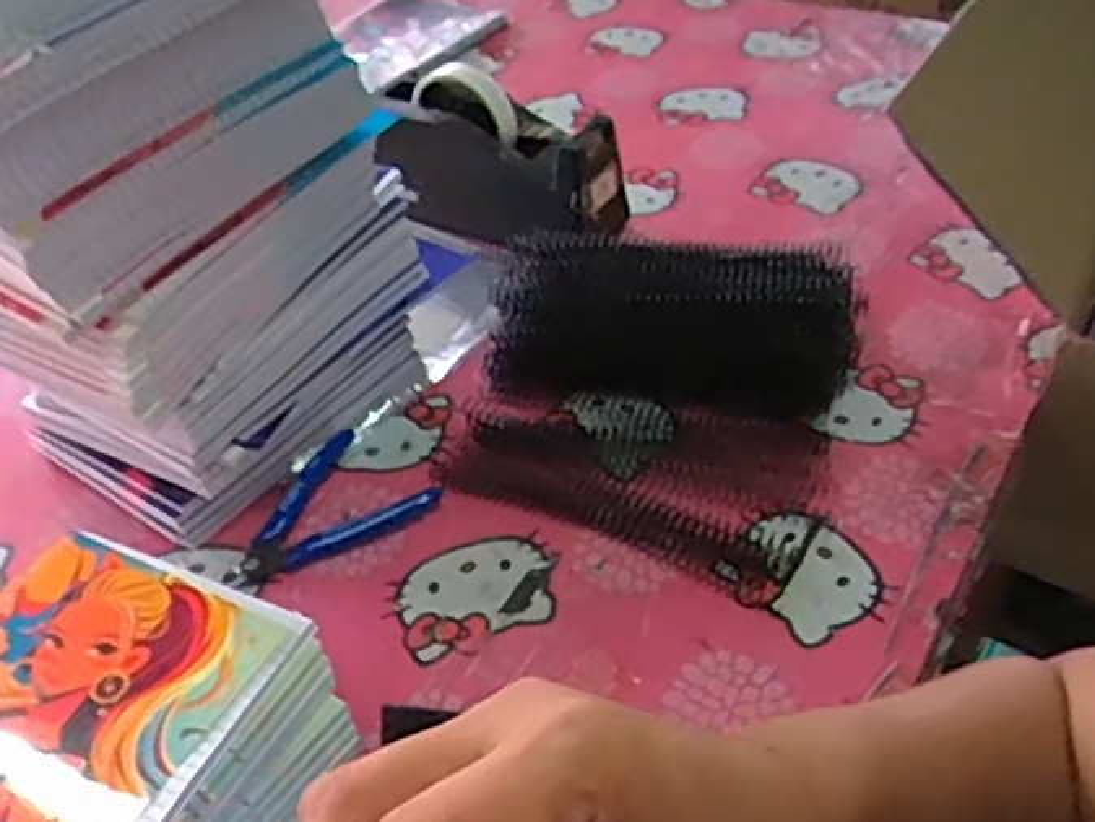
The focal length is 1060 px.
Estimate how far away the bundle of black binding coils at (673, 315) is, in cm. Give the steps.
Edge pixels: (497, 315), (859, 339)
True size across the view ≈ 23.6 cm
Size in the image = √((859 − 497)² + (339 − 315)²) = 363 px
Distance from the camera = focal length × true size ÷ size in the image = 1060 × 23.6 ÷ 363 = 68.9 cm
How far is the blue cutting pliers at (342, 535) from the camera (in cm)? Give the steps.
Edge pixels: (353, 430), (237, 587)
True size across the view ≈ 11.1 cm
Size in the image = √((353 − 237)² + (587 − 430)²) = 195 px
Distance from the camera = focal length × true size ÷ size in the image = 1060 × 11.1 ÷ 195 = 60.3 cm
